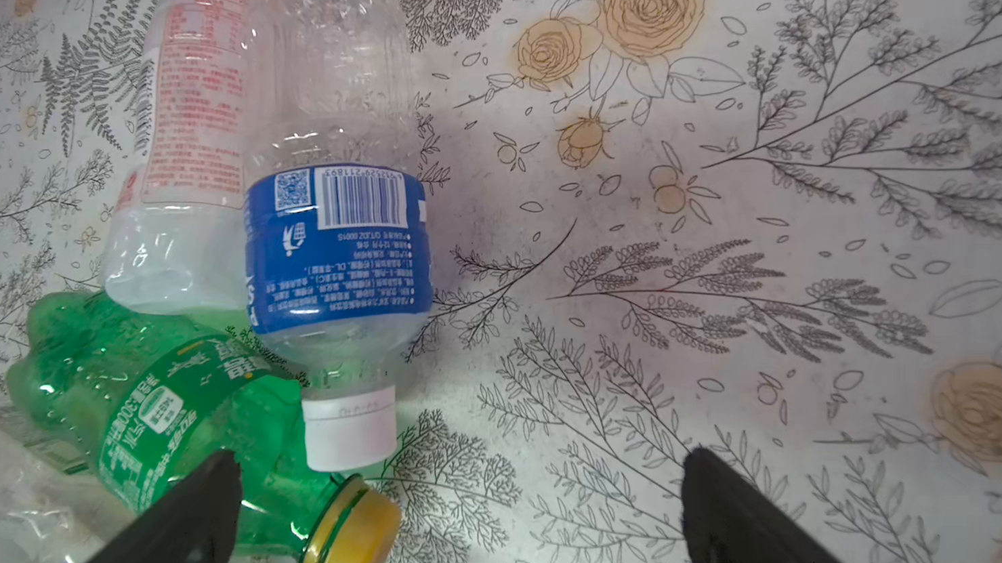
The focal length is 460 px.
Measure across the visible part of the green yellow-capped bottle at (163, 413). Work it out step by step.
Actual size ~ 15.0 cm
Edges: (29, 353), (399, 520)
Apparent size = sqrt((399 - 29)**2 + (520 - 353)**2) = 406 px
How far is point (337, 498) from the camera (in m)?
0.149
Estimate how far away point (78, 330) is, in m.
0.172
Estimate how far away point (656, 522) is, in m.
0.154
